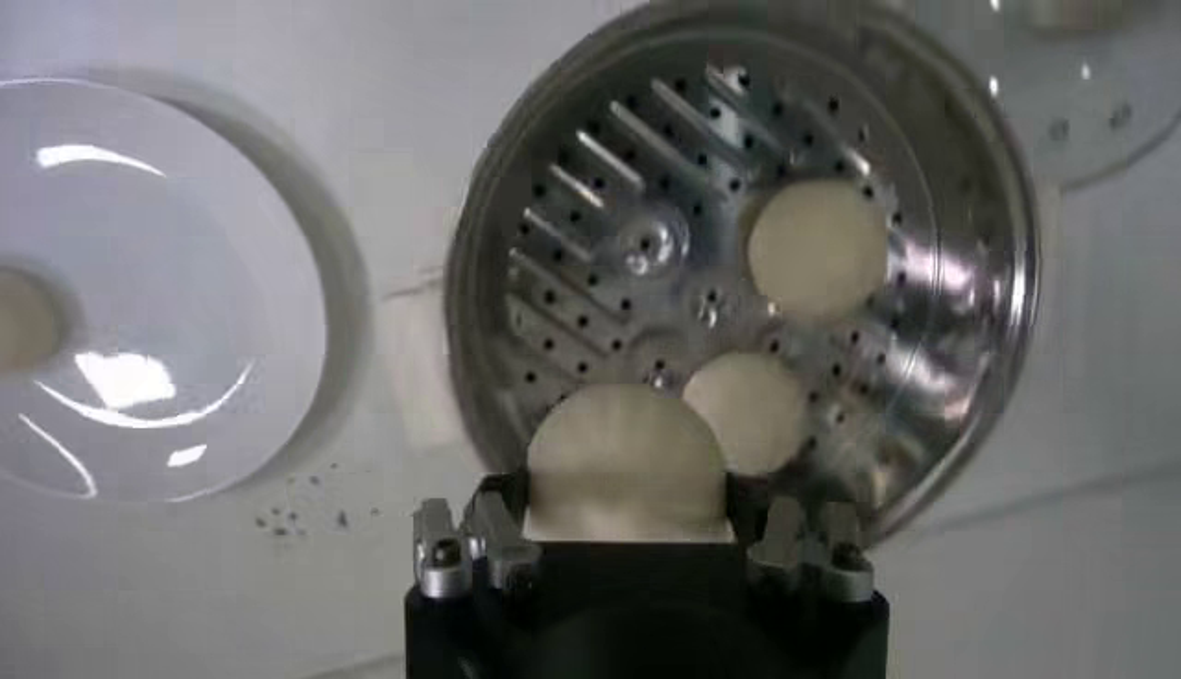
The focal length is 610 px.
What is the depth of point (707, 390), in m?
0.36
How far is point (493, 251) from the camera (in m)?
0.35
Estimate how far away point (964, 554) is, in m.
0.62
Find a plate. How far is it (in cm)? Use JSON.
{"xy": [167, 331], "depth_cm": 47.8}
